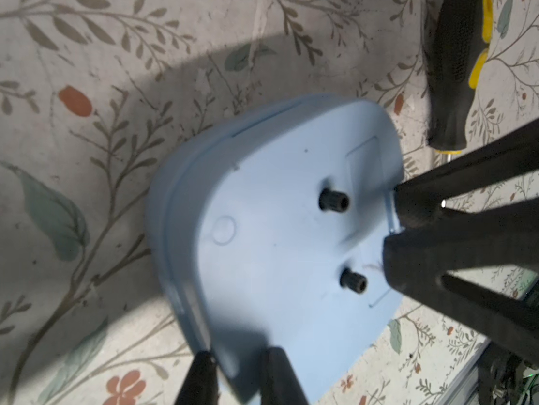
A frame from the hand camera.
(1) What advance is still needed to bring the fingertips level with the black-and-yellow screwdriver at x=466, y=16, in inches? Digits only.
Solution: 4.5
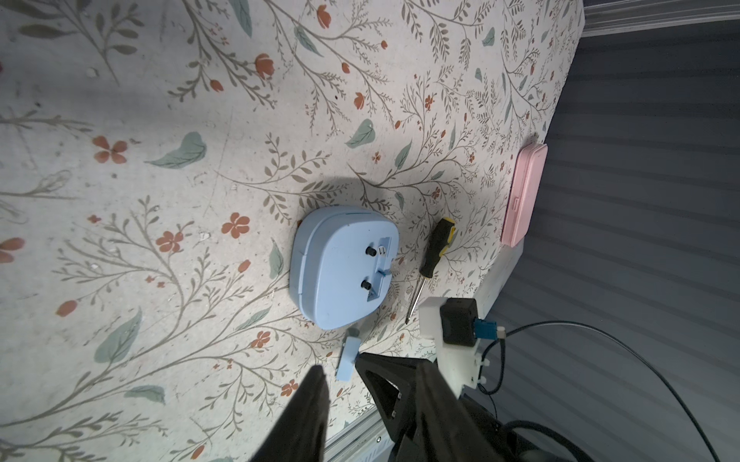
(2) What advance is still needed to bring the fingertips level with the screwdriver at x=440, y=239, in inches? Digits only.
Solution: 9.3
